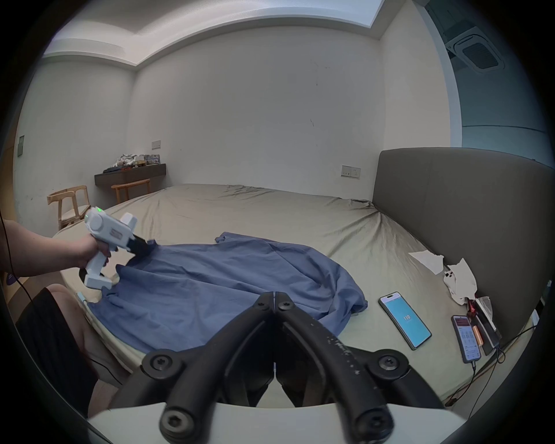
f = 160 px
Q1. Which one is more distant from the lens: pixel [336, 240] or pixel [206, 314]?
A1. Pixel [336, 240]

Q2. Measure the straight-line distance from pixel [336, 240] to pixel [358, 148]. Round it.
A2. 1.1 m

Q3. Hey, which is nearer the camera, pixel [336, 332] or pixel [314, 186]?
A3. Pixel [336, 332]

Q4. What's the camera depth reading for pixel [358, 148]? Round it.
A4. 1.2 m

Q5. distance from camera to pixel [194, 144]? Round it.
A5. 1.4 m

Q6. More than 0.8 m between the camera and pixel [211, 189]? True or false?
A6. True

